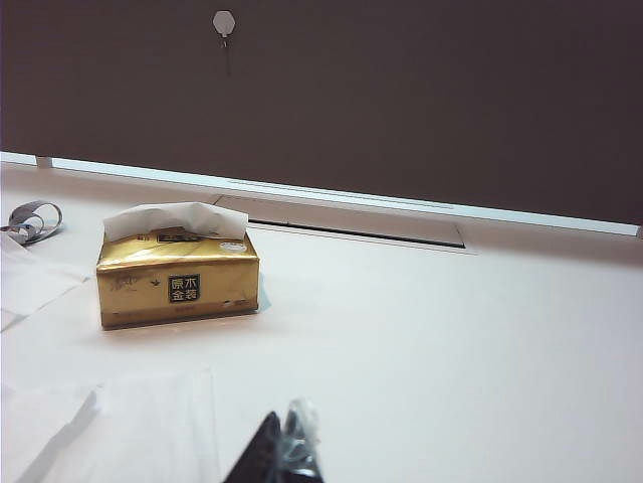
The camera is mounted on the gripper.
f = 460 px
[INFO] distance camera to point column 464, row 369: 39.0 centimeters
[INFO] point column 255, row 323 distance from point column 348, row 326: 8.6 centimeters
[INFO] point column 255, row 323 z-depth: 42.2 centimeters
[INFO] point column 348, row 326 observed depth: 43.1 centimeters
